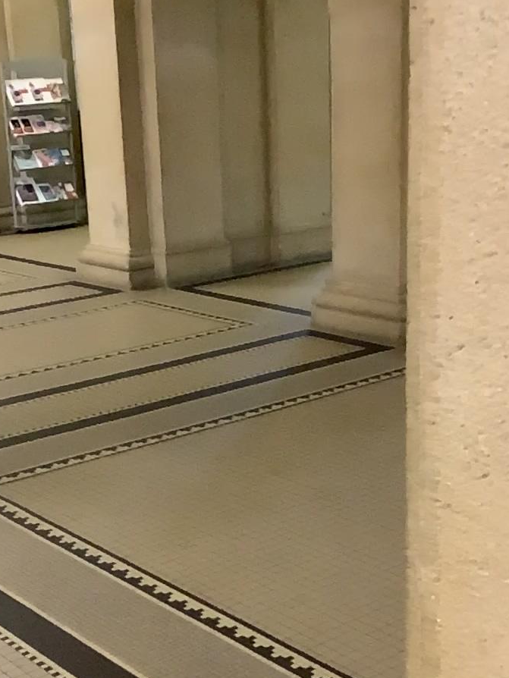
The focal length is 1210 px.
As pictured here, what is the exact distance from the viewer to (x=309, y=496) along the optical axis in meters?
4.34

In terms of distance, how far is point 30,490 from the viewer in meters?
4.51

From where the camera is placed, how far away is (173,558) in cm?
387

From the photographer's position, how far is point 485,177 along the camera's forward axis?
0.95m

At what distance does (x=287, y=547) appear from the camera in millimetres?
3910

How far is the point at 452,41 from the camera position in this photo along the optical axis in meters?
0.95

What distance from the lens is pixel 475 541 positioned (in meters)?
1.03

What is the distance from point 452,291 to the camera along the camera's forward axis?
0.99m
